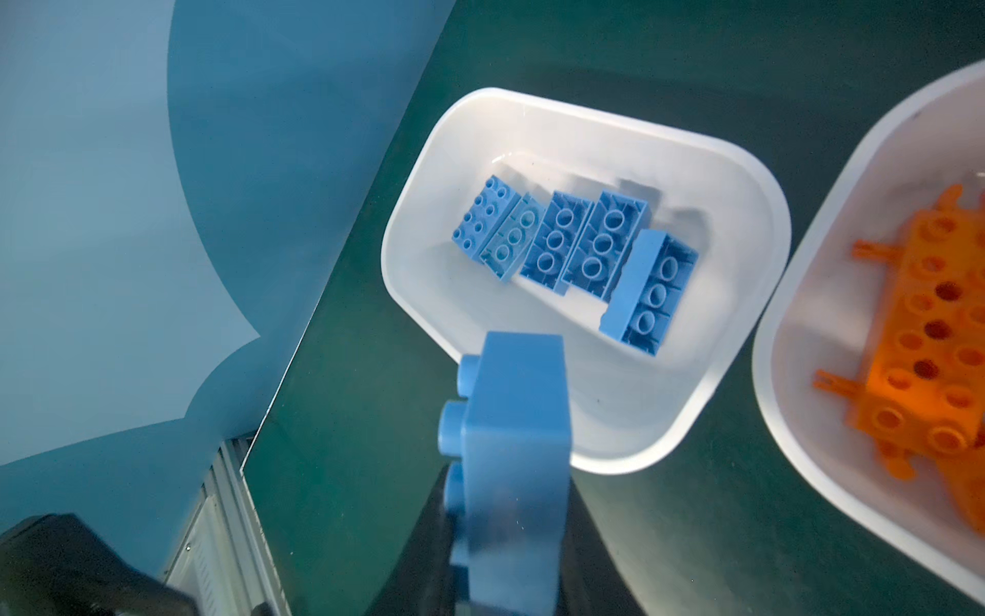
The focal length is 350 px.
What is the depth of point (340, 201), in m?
0.41
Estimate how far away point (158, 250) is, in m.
0.34
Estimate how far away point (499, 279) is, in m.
0.28
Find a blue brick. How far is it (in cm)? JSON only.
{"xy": [621, 214], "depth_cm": 21.9}
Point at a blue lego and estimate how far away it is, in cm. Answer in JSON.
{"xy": [658, 268], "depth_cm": 19.4}
